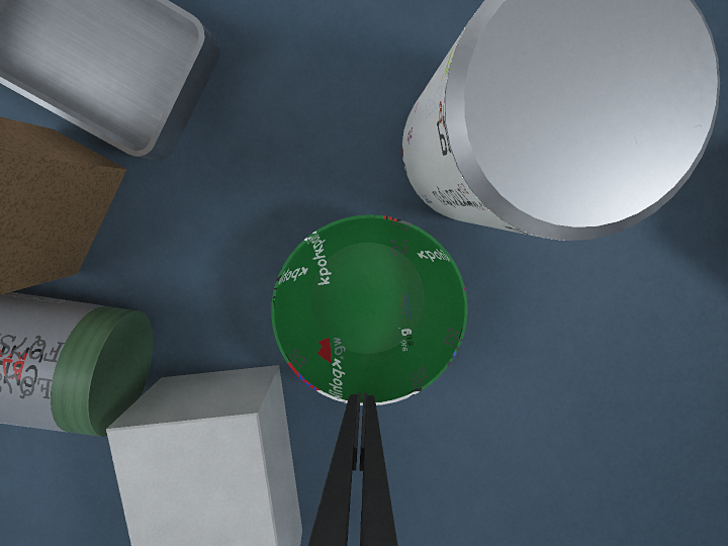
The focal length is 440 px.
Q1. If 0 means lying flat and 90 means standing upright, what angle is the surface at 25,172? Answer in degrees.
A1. 90

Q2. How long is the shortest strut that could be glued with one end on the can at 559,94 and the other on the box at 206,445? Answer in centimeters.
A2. 11.6

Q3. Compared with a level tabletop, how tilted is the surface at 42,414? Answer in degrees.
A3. 21

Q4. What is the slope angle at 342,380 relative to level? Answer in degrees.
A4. 67

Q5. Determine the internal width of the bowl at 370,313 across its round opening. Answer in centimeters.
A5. 8.6

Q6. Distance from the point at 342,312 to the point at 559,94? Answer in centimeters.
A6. 14.7

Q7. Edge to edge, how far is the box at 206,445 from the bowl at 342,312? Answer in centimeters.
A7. 1.6

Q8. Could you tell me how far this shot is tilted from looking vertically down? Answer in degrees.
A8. 10

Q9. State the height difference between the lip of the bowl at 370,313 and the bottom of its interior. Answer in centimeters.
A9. 2.9

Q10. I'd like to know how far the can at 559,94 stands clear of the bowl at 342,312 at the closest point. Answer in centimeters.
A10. 1.2

